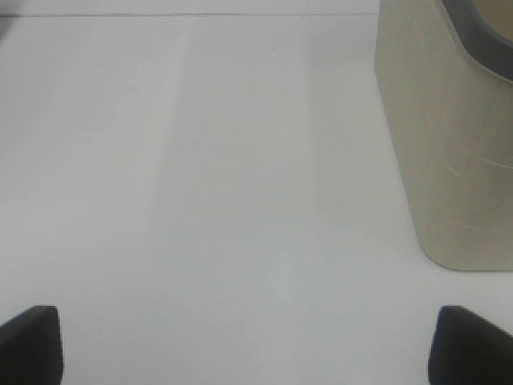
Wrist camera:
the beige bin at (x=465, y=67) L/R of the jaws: right
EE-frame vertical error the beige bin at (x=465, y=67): 0.051 m up
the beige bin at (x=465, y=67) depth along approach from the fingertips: 0.193 m
